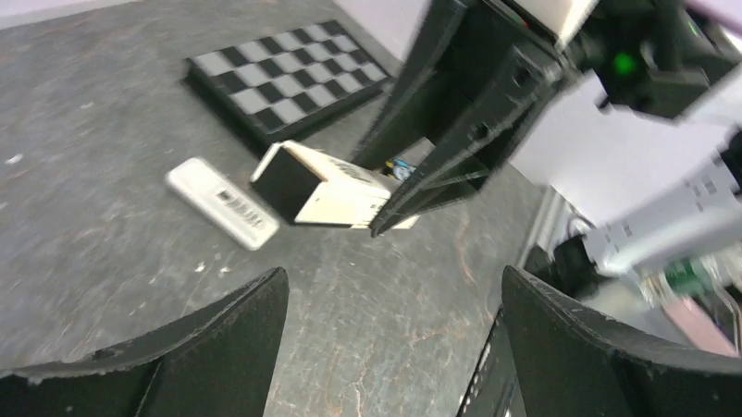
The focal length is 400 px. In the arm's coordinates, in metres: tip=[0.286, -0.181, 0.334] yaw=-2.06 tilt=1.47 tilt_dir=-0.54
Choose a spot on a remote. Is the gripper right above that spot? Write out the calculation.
Remote: pixel (197, 182)
Spot straight below the gripper: (238, 403)
Error right in the picture: about -0.094 m
Error up in the picture: about 0.225 m
Picture right, in the arm's axes = (cos(yaw), sin(yaw)) = (cos(-2.06), sin(-2.06)) = (-0.470, -0.883)
Picture up, in the arm's axes = (-sin(yaw), cos(yaw)) = (0.883, -0.470)
Move = error right * picture right + error up * picture up = -0.094 * (-0.470, -0.883) + 0.225 * (0.883, -0.470) = (0.243, -0.023) m
Target = tip + move = (0.286, -0.181) + (0.243, -0.023) = (0.529, -0.204) m
Length of the move = sqrt(0.243^2 + (-0.023)^2) = 0.244 m
Lined up (within 0.02 m)? 0.244 >= 0.02, so no
